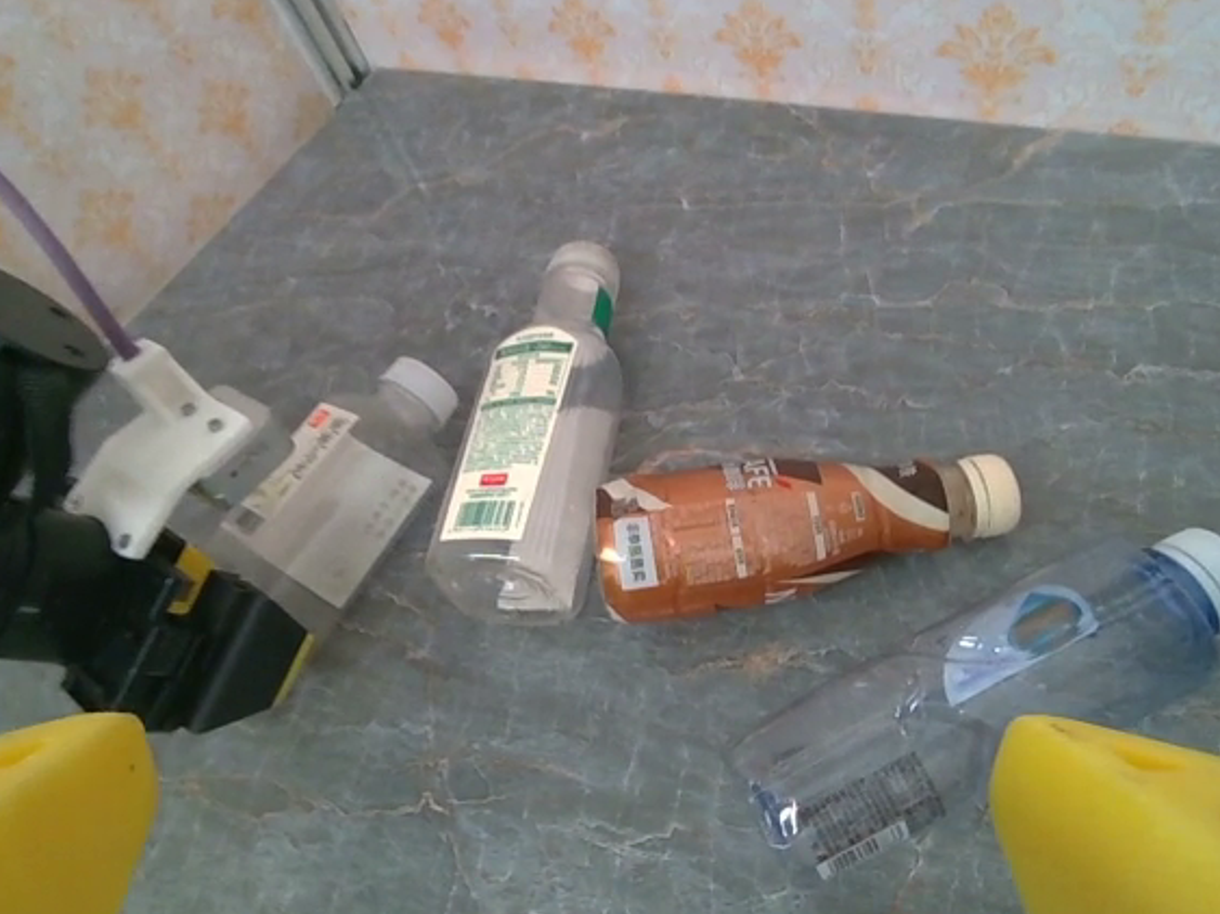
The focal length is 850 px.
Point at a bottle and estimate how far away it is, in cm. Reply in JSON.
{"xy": [510, 553], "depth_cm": 33.3}
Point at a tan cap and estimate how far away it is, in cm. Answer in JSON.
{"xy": [991, 481], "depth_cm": 32.3}
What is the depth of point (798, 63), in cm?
53.0
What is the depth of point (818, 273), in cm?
45.3
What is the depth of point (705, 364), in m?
0.44
